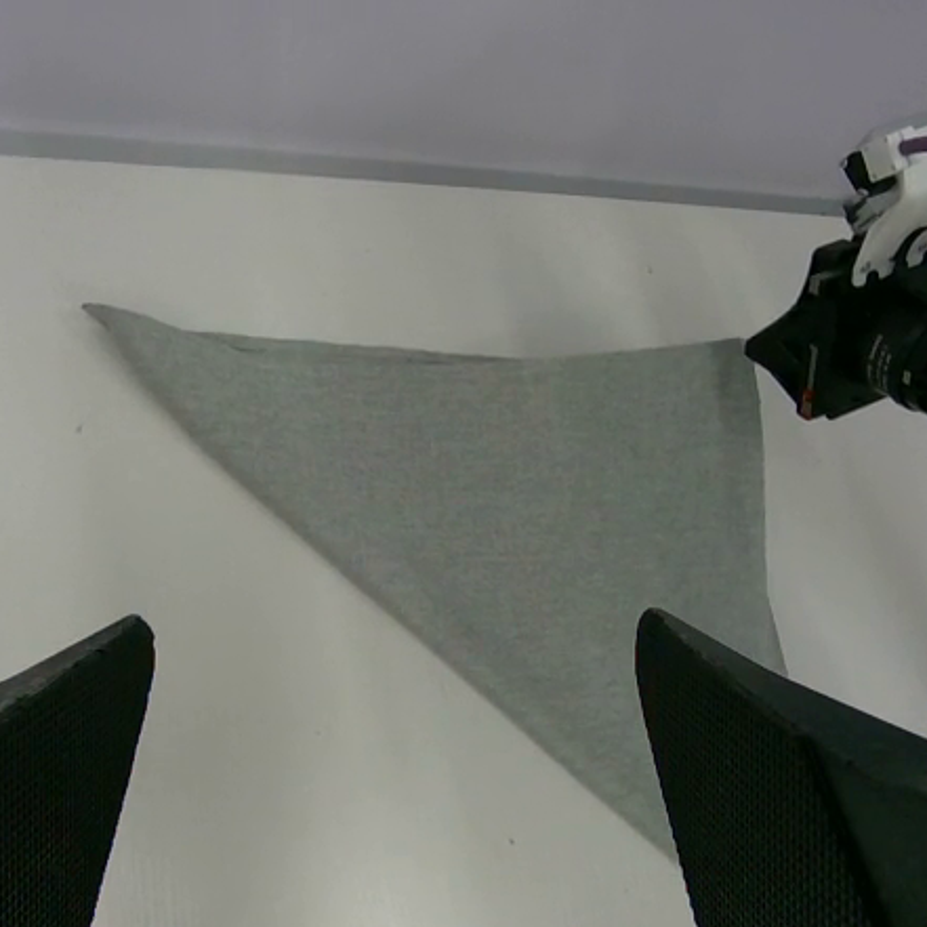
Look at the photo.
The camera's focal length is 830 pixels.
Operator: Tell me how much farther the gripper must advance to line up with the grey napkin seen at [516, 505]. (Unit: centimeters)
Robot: 29.0 centimeters
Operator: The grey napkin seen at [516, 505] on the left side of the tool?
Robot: no
